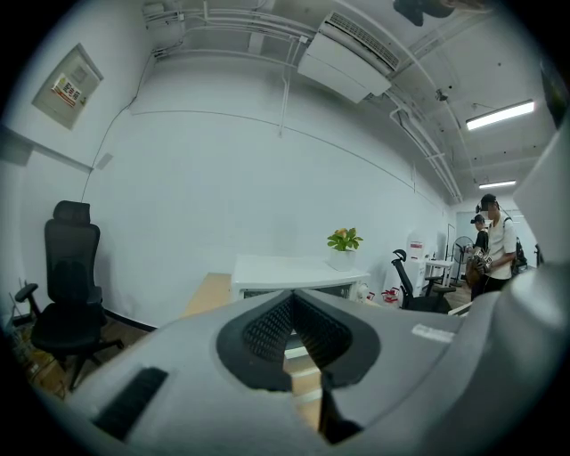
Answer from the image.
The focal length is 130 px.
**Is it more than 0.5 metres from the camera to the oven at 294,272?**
no

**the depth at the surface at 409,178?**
1.89 metres

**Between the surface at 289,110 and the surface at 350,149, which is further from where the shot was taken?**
the surface at 350,149

